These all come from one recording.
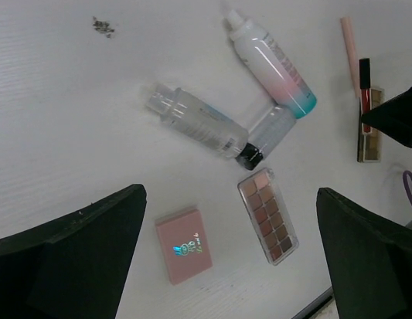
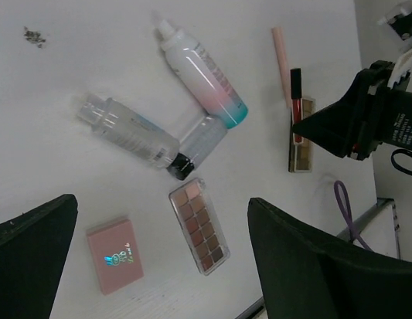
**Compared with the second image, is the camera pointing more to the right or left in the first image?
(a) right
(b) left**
(b)

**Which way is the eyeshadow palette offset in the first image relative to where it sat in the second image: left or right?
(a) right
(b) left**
(a)

